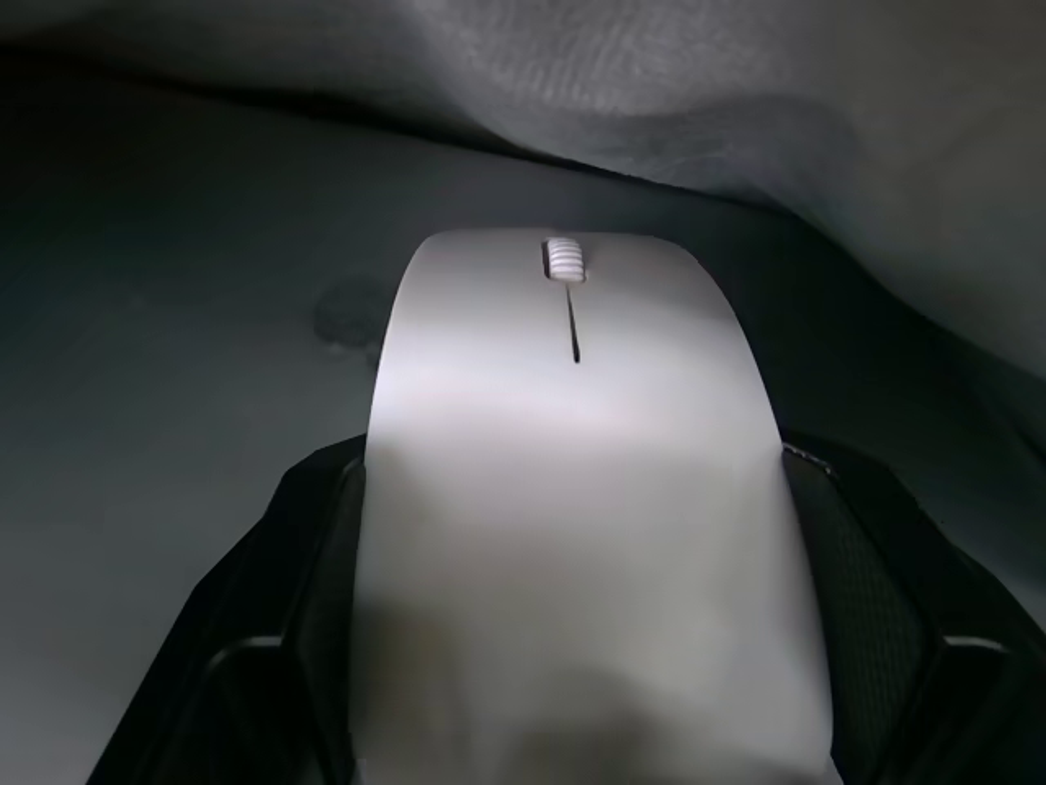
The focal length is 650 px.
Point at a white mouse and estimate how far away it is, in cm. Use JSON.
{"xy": [585, 609], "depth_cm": 7.2}
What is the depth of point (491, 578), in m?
0.07
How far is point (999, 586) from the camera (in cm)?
6.2
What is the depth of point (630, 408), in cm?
8.4
